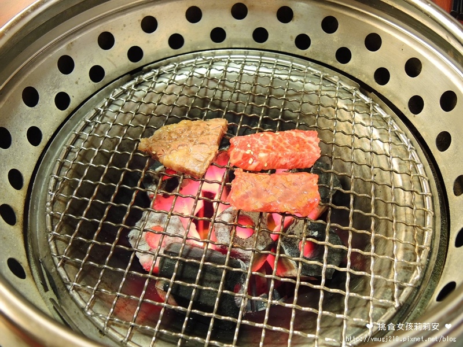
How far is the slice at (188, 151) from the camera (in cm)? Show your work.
Endpoints: (137, 146), (219, 146)
Physical span: about 6.4 cm
Apparent span = 219 - 137 = 82 px
Focal length: about 370 px
Distance from the camera = focal length * physical span / apparent span = 370 * 6.4 / 82 = 28.9 cm
